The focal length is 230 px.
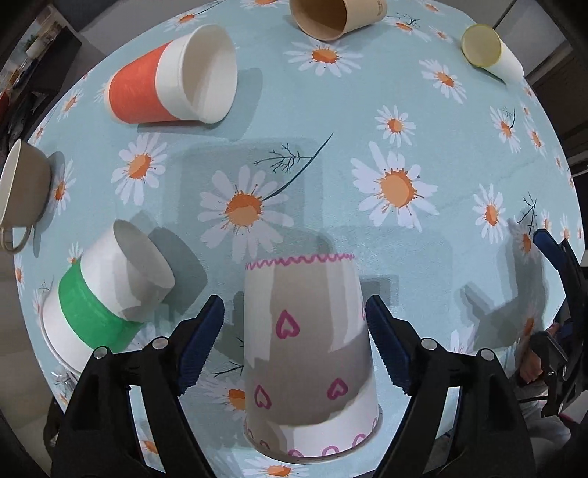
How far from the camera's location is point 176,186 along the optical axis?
0.460 ft

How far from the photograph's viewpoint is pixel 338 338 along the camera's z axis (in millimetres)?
79

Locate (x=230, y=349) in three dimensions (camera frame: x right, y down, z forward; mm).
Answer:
(-42, 72, 132)

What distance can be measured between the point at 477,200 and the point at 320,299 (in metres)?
0.17

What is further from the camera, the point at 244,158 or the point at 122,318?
the point at 244,158

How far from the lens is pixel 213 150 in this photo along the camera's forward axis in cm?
14.2

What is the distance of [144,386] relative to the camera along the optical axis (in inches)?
1.86

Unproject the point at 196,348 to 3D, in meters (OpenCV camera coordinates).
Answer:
(-0.039, 0.043, 0.077)

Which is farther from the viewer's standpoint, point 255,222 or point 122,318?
point 255,222

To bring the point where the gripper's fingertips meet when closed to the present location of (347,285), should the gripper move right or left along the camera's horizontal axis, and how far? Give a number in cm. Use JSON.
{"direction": "right", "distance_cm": 2.2}

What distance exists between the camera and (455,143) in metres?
0.14

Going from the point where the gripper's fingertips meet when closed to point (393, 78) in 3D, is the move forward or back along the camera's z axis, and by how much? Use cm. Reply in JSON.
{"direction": "forward", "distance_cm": 1.9}

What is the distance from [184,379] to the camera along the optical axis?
6.4 centimetres

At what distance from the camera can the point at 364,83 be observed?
0.487 feet

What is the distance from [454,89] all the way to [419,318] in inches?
8.94

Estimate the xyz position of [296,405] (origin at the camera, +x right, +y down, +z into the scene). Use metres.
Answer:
(0.001, 0.063, 0.070)

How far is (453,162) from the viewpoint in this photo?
0.14m

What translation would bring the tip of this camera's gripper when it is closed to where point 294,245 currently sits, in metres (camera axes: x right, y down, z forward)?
(0.001, -0.031, 0.007)

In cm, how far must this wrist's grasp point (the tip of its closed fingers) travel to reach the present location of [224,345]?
5.7

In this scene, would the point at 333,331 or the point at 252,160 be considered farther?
the point at 252,160

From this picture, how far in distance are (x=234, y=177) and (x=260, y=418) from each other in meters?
0.14

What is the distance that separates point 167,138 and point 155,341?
14.6cm

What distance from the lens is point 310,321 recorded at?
0.259 ft

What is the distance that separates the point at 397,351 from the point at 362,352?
15mm

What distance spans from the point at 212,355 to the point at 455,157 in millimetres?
240
